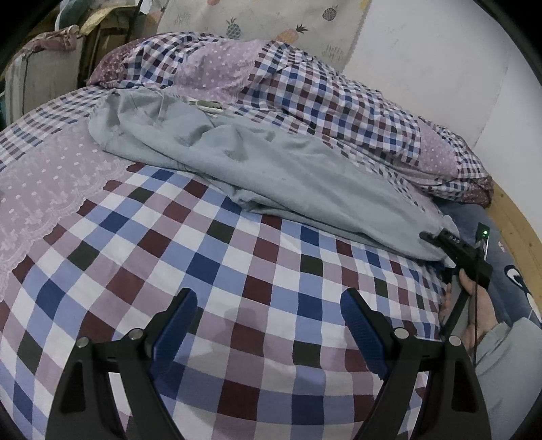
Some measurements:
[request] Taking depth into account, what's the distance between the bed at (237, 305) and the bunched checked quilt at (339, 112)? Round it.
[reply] 66 cm
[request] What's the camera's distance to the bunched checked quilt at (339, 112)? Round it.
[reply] 56 cm
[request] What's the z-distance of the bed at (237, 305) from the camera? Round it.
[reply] 16 cm
